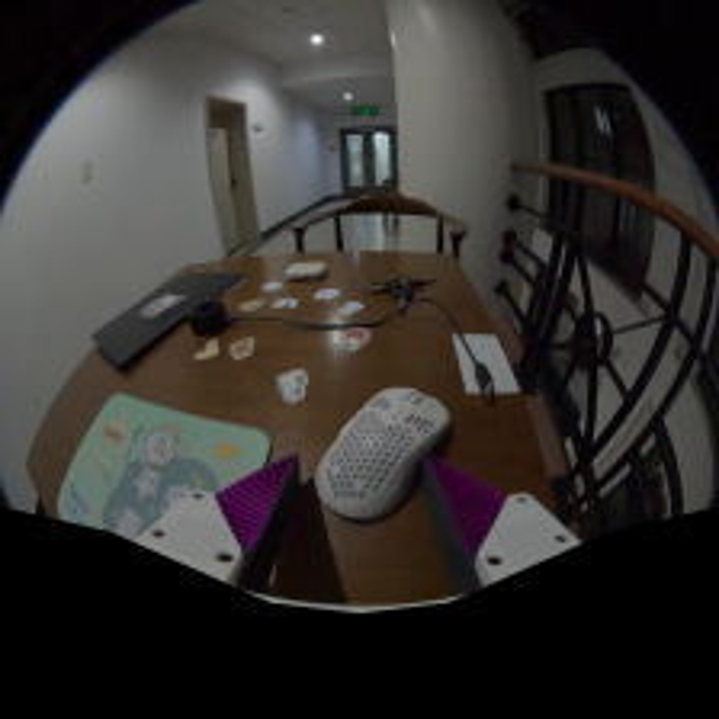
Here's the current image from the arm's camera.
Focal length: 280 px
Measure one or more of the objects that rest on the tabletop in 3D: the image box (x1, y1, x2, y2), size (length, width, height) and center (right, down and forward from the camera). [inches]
1. white computer mouse: [315, 388, 449, 520]; [4.3, 2.2, 1.6]; [0.7, 2.6, 7.6] in

